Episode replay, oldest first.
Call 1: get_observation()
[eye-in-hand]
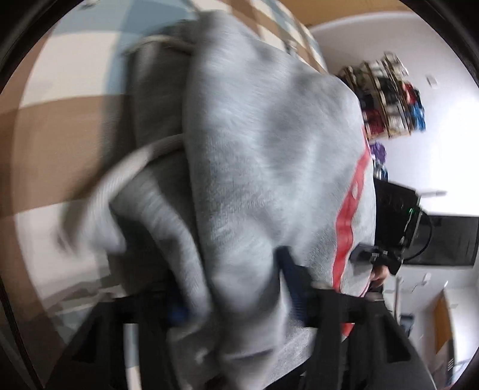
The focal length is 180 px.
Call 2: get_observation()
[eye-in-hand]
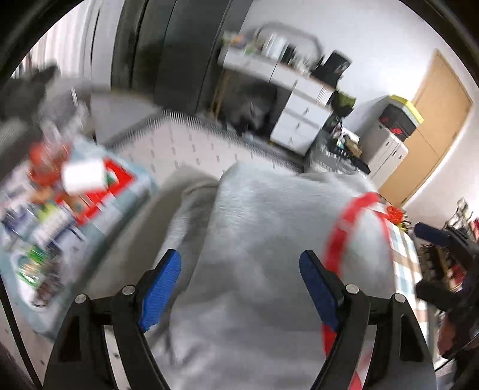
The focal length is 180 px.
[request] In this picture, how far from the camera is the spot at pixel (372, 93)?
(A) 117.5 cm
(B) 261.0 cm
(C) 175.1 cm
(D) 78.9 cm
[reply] (A) 117.5 cm
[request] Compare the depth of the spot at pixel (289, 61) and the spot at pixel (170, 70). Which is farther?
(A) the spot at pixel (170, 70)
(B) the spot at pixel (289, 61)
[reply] (A) the spot at pixel (170, 70)
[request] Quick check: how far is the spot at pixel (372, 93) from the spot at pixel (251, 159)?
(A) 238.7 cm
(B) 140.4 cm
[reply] (B) 140.4 cm
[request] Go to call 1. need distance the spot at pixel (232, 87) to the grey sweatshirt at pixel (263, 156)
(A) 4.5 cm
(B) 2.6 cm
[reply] (A) 4.5 cm
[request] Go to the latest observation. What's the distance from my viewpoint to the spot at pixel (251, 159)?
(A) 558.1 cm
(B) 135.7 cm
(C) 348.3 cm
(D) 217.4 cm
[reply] (B) 135.7 cm
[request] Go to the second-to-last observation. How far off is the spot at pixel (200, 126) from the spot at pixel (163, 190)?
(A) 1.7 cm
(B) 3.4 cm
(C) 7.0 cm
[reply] (B) 3.4 cm
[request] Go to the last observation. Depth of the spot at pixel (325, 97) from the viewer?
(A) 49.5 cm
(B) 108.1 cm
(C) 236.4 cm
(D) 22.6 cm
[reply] (B) 108.1 cm
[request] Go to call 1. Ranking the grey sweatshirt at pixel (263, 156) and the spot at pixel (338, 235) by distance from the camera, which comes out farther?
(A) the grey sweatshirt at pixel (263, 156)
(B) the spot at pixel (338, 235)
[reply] (B) the spot at pixel (338, 235)
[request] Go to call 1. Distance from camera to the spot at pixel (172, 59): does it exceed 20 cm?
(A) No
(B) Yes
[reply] (A) No
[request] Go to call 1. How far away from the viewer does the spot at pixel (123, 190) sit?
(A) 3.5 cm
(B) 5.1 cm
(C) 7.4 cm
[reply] (C) 7.4 cm
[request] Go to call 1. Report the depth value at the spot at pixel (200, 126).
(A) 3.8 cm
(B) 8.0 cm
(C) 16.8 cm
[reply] (B) 8.0 cm
